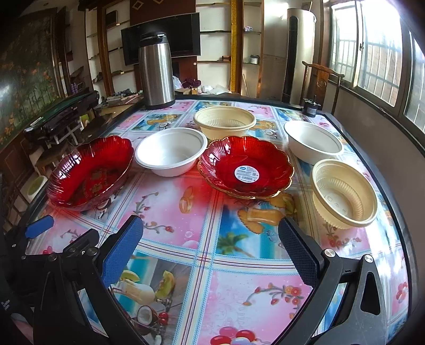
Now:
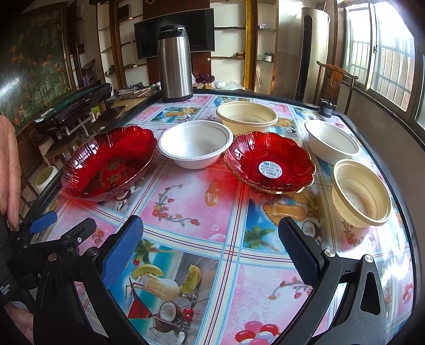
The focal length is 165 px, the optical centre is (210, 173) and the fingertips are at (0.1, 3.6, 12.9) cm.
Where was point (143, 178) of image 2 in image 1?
[123, 187]
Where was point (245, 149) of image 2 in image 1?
[221, 154]
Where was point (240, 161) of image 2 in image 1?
[215, 167]
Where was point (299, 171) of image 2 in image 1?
[276, 174]
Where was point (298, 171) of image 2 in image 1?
[275, 175]
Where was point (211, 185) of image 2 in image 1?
[186, 192]
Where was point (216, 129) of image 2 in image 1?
[192, 136]
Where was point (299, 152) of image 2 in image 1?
[277, 155]
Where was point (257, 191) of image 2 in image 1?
[231, 197]
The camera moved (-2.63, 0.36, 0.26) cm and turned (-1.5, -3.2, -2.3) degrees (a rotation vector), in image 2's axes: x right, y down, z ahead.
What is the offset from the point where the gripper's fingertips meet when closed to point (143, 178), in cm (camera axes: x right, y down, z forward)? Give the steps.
Match in image 1: (123, 187)
Lens distortion: too large to triangulate
Depth ≈ 27.3 cm
Right of the camera ≈ -11.7 cm
Down from the camera ≈ 0.8 cm
From the fingertips = (right, down, depth) - fingertips = (-11.7, 0.8, 27.3) - (0.1, 3.6, 12.9) = (-11.8, -2.8, 14.4) cm
Between the fingers? no
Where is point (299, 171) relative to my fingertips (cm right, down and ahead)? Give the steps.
Match in image 1: (276, 174)
Lens distortion: too large to triangulate
Depth ≈ 25.9 cm
Right of the camera ≈ 15.6 cm
Down from the camera ≈ -0.5 cm
From the fingertips = (right, down, depth) - fingertips = (15.6, -0.5, 25.9) - (0.1, 3.6, 12.9) = (15.5, -4.1, 13.0) cm
Between the fingers? no
